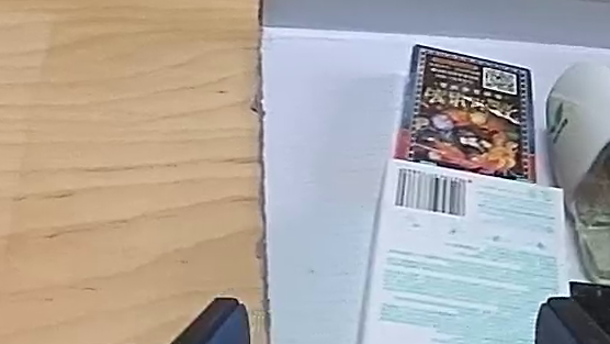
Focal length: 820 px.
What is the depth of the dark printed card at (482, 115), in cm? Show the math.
True size ≈ 5.8 cm
Edges: (405, 101), (533, 125)
Size in the image = √((533 − 405)² + (125 − 101)²) = 130 px
Distance from the camera = focal length × true size / size in the image = 820 × 5.8 / 130 = 36.6 cm
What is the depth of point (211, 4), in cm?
42.4
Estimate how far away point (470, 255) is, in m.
0.28
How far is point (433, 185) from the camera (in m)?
0.30
